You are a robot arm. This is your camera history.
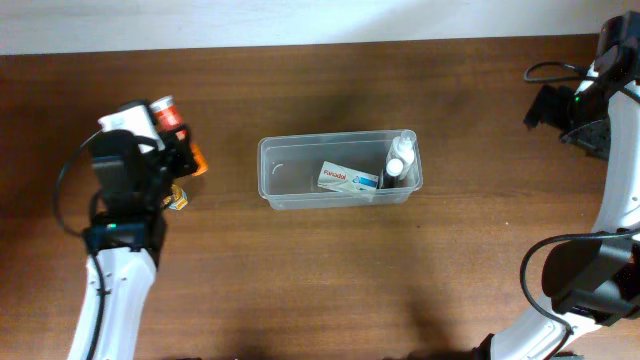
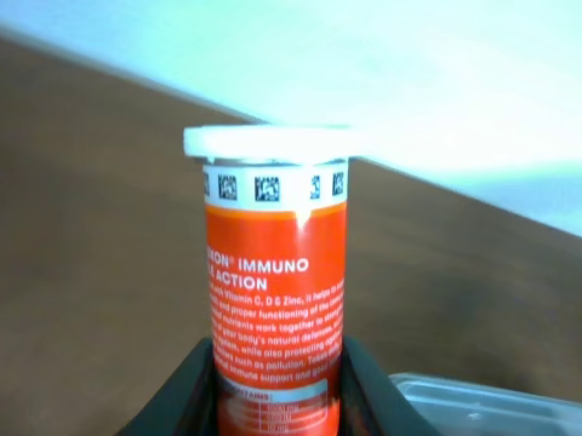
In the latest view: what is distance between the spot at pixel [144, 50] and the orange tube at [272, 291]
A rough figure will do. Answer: Approximately 17 in.
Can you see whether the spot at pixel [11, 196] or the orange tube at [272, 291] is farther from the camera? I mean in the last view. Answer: The spot at pixel [11, 196].
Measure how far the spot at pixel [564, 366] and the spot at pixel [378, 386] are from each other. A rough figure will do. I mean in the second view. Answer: Approximately 20 in.
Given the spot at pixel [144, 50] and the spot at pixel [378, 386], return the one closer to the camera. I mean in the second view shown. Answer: The spot at pixel [378, 386].
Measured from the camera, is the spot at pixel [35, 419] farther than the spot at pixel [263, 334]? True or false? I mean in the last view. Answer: True.
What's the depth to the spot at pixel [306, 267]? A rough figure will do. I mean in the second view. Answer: Approximately 3 in.
